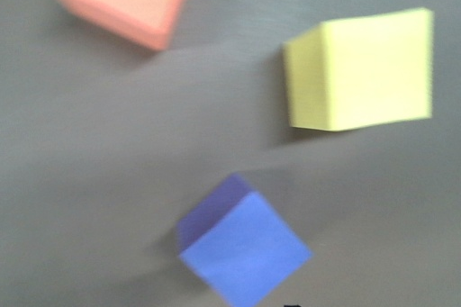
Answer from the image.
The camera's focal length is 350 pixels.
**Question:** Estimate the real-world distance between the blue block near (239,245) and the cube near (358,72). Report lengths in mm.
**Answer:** 121mm

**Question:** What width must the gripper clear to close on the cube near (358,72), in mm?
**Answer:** 60mm

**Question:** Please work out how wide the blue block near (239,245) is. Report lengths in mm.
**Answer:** 79mm

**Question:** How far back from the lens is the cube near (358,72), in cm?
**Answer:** 19.5cm

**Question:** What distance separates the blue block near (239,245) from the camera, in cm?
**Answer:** 21.1cm

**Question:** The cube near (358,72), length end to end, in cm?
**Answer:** 8.8cm

